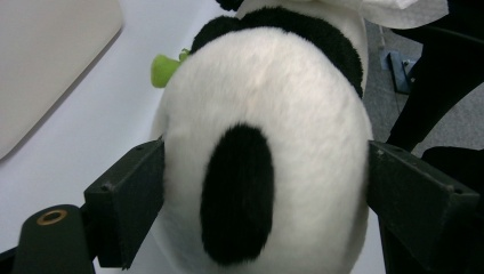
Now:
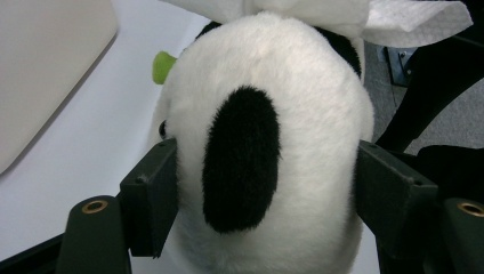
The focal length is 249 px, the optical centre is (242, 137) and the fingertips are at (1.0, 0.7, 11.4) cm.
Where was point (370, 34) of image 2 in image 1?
[366, 11]
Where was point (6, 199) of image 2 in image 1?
[6, 185]
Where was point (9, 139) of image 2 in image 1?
[10, 126]
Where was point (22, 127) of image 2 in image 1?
[22, 115]
